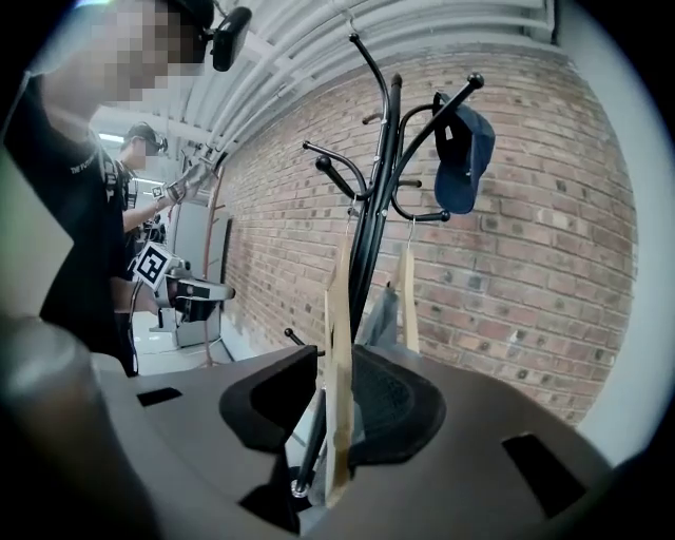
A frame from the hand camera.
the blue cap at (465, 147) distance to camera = 26.1 cm
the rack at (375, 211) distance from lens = 26.2 cm
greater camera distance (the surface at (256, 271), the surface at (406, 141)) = The surface at (256, 271)
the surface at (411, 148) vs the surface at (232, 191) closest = The surface at (411, 148)
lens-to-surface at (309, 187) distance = 79.6 cm
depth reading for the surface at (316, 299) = 73.9 cm
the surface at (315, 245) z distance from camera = 75.1 cm
